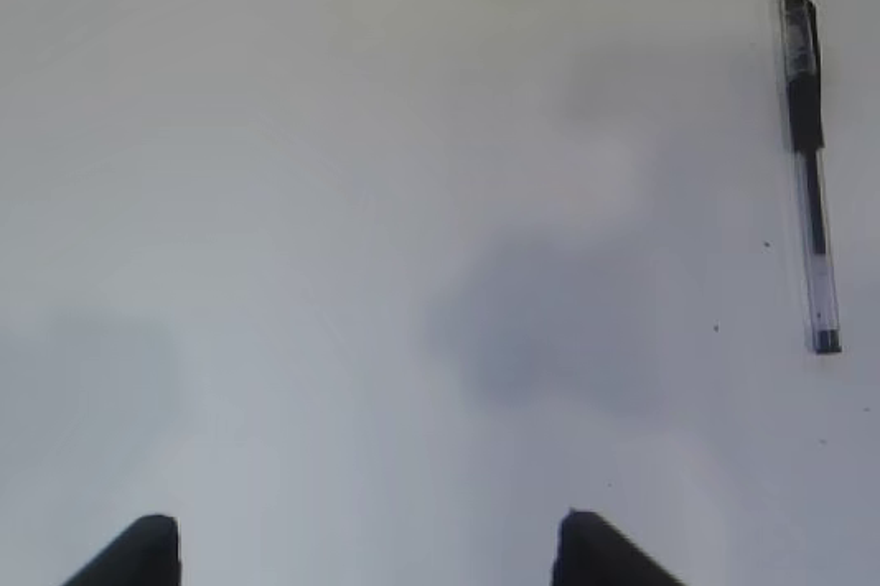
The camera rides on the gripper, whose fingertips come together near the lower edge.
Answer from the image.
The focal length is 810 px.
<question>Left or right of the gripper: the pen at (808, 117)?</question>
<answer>The pen at (808, 117)? right.</answer>
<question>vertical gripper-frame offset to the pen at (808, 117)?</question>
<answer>Around 45 mm up, I think.</answer>
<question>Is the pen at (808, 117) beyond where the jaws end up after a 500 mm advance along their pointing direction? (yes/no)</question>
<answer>No</answer>
